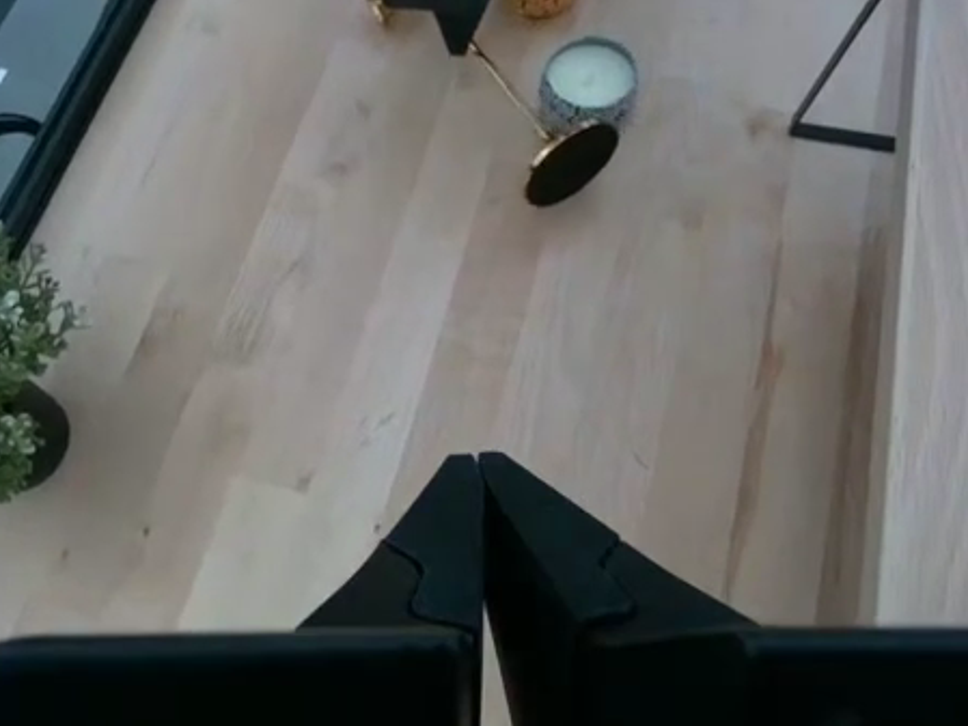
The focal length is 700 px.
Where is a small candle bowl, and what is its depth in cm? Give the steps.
Location: (587, 89)
Opposite edges: (540, 86), (637, 86)
Size in the image = 637 − 540 = 97 px
Physical size ≈ 6.1 cm
Distance = focal length × physical size ÷ size in the image = 700 × 6.1 ÷ 97 = 44.0 cm
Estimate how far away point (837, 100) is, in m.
0.462
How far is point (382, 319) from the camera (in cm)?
44.3
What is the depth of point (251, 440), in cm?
42.4
